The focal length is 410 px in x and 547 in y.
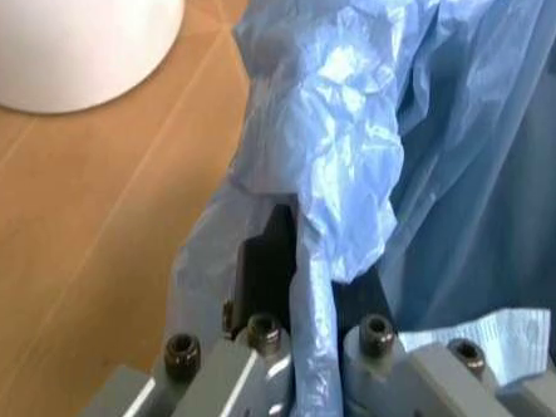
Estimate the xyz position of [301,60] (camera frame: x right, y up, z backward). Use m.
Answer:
(0.006, 0.030, -0.113)

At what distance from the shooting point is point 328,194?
10.7 cm

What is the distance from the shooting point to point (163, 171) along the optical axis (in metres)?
0.515

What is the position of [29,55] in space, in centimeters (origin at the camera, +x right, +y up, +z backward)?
(-28.0, 12.9, -45.2)

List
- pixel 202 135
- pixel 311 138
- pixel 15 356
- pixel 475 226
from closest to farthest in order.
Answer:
pixel 311 138 → pixel 475 226 → pixel 15 356 → pixel 202 135

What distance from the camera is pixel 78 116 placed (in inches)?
20.52

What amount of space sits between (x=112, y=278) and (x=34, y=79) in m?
0.203

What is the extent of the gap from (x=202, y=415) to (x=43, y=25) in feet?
1.513

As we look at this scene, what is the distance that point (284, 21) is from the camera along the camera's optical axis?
0.405 feet

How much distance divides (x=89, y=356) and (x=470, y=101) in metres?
0.403

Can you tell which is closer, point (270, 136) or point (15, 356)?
point (270, 136)

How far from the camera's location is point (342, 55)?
0.117 metres

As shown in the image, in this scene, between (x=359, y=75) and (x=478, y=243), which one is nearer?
(x=359, y=75)

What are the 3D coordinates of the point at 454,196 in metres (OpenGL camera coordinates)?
(0.089, 0.004, -0.209)

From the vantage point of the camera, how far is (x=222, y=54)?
1.967 feet

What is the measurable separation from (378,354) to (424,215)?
0.119 meters

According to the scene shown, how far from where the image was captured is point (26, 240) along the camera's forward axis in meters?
0.452

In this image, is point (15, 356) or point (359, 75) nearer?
point (359, 75)

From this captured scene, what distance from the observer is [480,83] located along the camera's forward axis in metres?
0.171

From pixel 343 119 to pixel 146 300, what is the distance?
1.279 feet

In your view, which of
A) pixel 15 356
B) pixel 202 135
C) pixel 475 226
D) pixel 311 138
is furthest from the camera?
pixel 202 135

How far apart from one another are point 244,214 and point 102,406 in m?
0.068

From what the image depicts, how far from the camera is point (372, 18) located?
0.399 feet
